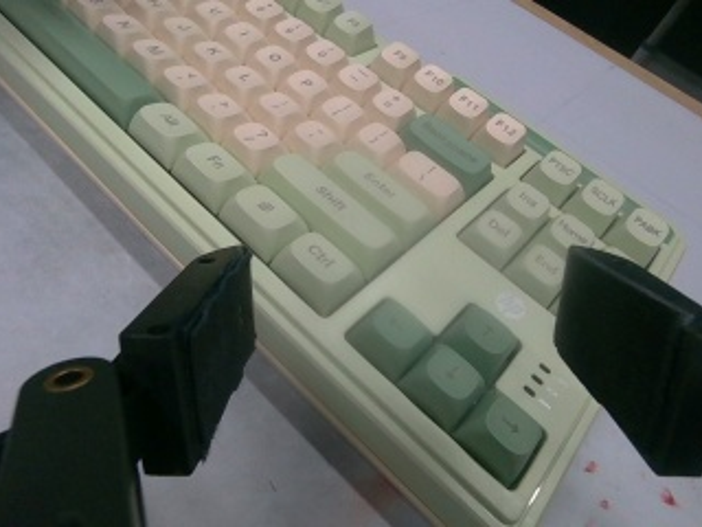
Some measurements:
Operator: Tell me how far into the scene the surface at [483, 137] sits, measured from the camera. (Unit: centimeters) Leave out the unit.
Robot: 18.9
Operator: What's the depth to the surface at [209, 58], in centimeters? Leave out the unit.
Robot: 18.2
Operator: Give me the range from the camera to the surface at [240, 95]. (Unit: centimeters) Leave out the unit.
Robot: 17.6
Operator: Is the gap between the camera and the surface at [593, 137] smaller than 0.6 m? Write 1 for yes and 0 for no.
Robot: 1
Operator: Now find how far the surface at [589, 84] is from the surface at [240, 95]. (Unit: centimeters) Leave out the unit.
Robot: 27.3
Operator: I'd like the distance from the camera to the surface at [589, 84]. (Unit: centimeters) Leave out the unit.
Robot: 33.5
